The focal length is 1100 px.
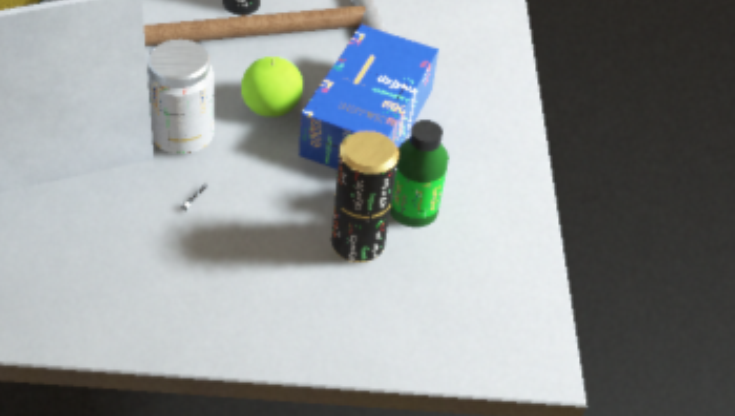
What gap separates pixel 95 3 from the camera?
964 millimetres

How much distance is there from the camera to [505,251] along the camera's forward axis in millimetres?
1098

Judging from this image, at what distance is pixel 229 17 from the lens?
1.264 meters

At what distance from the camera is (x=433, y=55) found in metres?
1.188

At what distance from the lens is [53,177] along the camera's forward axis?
3.613ft

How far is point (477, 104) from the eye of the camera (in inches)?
48.69

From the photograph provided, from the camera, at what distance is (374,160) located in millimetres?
977

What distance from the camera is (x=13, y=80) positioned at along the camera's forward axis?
992 millimetres

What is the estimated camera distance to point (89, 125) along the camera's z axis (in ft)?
3.504
